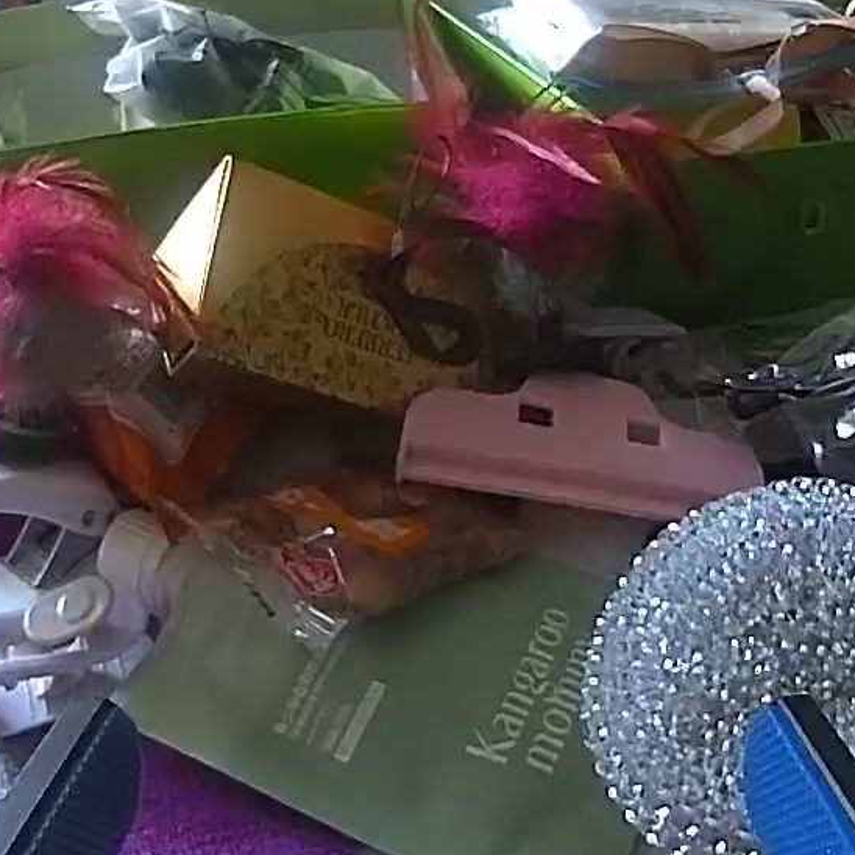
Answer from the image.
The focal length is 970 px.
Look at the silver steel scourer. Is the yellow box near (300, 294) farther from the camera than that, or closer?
farther
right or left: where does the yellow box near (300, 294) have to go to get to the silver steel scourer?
right
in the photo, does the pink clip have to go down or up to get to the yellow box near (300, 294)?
up
